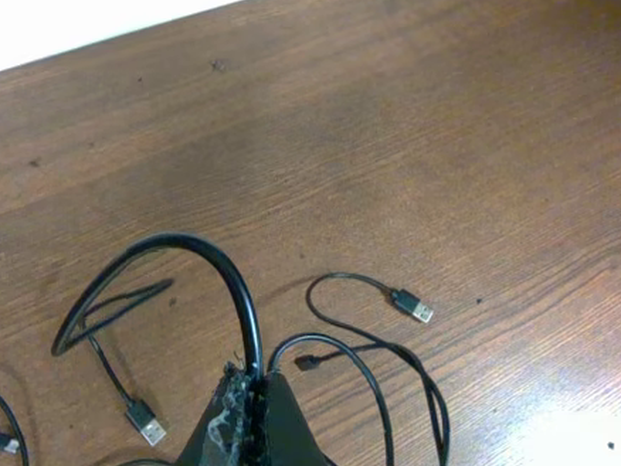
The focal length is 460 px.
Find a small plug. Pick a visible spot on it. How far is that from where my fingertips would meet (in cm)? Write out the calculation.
Where the fingertips would meet: at (258, 397), depth ~ 9.5 cm
Small plug: at (141, 415), depth ~ 31.1 cm
Ahead = object depth - fingertip depth = 31.1 - 9.5 = 21.6 cm
Right of the fingertips ~ -8.2 cm
Down from the fingertips ~ 8.9 cm
Straight-line distance = sqrt(ahead**2 + right**2 + down**2) = sqrt(21.6**2 + (-8.2)**2 + 8.9**2) = 24.8 cm
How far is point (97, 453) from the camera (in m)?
0.30
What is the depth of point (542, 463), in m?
0.33
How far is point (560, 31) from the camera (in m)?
0.53
